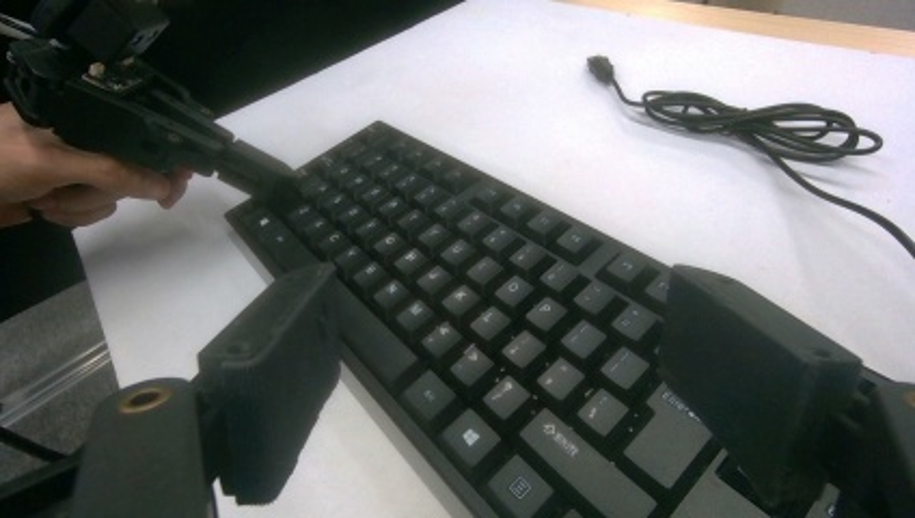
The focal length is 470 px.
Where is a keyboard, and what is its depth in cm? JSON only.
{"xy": [499, 309], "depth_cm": 20.5}
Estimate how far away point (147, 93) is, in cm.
26.5
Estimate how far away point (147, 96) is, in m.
0.264
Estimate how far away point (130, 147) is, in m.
0.240
